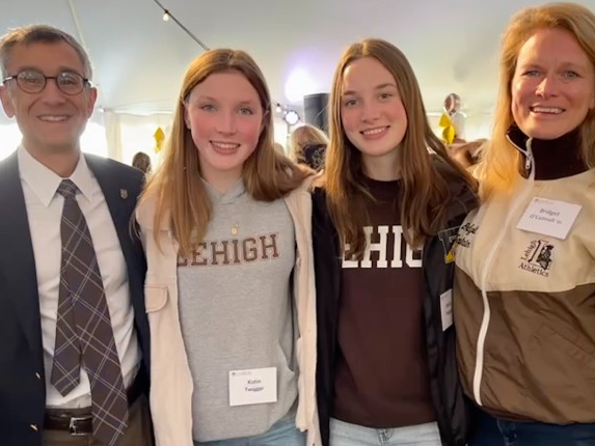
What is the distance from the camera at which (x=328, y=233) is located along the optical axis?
4.97 feet

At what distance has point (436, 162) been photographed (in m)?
1.56

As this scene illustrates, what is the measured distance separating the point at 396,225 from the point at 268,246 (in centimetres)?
35

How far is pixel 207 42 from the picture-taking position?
5.90m

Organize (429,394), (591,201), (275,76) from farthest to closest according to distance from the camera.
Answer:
(275,76), (429,394), (591,201)

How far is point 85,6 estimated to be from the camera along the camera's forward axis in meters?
5.04

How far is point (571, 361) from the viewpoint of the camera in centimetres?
122

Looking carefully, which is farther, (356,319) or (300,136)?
(300,136)

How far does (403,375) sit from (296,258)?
417 mm

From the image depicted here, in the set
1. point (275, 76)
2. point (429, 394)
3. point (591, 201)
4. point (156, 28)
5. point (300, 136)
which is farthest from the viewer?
point (275, 76)

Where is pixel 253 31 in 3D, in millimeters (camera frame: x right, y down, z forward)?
(-466, -2047, 5833)

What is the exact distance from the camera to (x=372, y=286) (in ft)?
4.78

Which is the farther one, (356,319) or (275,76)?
(275,76)

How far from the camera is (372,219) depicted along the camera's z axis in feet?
4.95

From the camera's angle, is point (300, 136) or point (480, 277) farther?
point (300, 136)

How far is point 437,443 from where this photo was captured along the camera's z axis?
1.43 meters

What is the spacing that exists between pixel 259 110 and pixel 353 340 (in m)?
0.68

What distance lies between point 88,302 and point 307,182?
693 millimetres

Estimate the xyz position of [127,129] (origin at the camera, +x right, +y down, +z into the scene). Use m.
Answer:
(-2.59, -1.43, 8.28)

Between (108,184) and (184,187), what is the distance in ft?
0.69

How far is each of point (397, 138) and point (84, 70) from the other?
86 centimetres

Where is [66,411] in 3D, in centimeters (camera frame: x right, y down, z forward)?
(-56, 46, 132)

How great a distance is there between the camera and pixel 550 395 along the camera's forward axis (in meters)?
1.22
